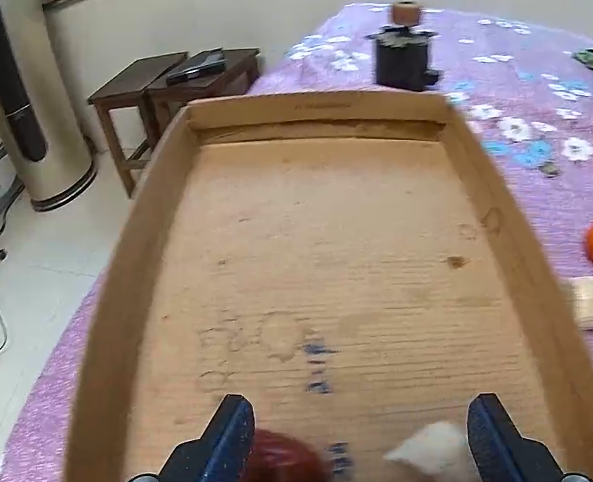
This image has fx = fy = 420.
Q1. Which one is closer to the lens, the dark red date located at (x=284, y=481) or the spot at pixel (x=524, y=366), in this image?
A1. dark red date located at (x=284, y=481)

Q2. So is the wooden stool located at (x=174, y=83) further from the camera than 90 inches, would you say? (yes/no)
A2. no

Q3. depth from camera for the cardboard tray located at (x=120, y=269)
I need it in inches. Leave out the unit.
A3. 7.7

